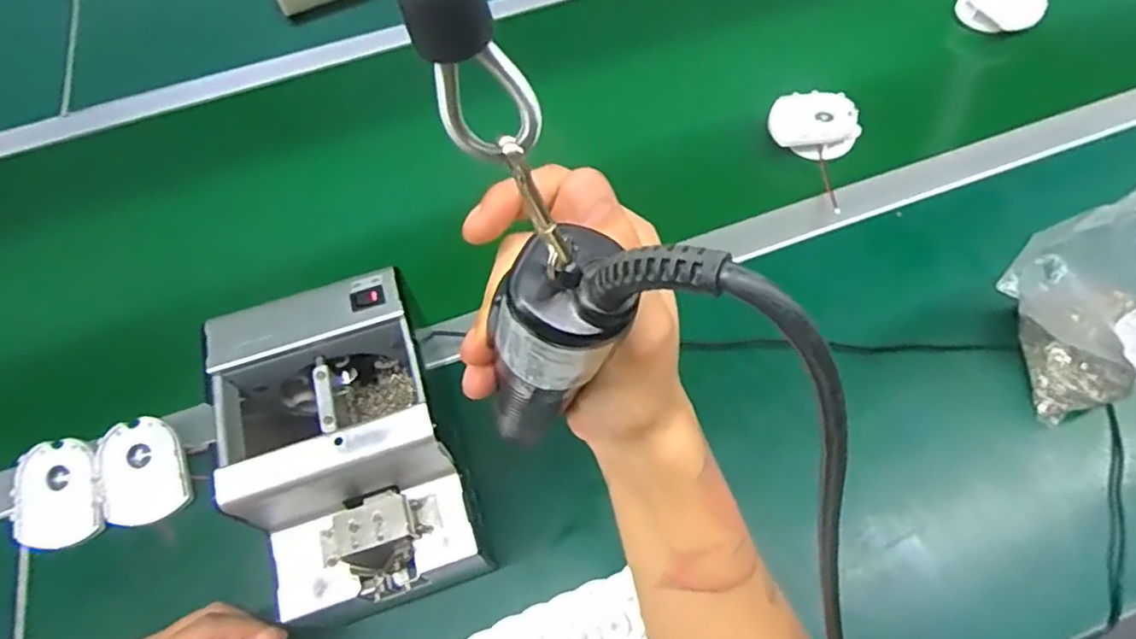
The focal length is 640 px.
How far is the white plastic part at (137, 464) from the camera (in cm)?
48.6
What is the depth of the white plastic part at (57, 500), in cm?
47.3
